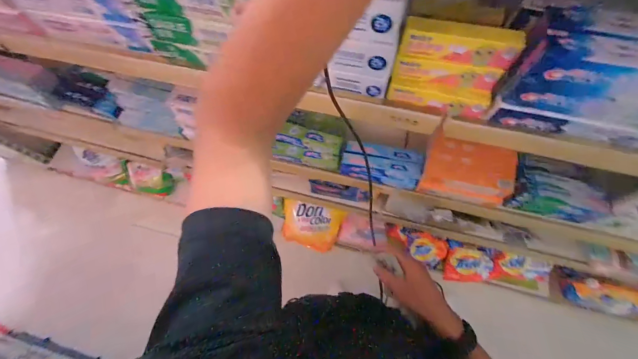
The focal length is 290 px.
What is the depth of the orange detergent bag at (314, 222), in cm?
135.7
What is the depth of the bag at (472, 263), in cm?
127.7
